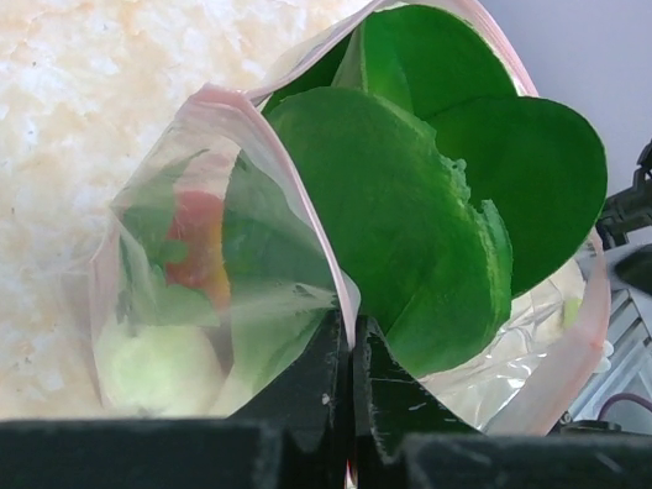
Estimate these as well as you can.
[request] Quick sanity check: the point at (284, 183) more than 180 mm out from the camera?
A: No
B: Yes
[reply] A: No
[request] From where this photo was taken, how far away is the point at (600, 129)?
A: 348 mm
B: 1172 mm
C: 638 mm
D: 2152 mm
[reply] C: 638 mm
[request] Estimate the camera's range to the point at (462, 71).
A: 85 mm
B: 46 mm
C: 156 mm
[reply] C: 156 mm
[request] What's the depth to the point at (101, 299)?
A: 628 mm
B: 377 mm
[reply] B: 377 mm
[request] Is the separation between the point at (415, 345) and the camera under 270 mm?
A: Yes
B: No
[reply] A: Yes
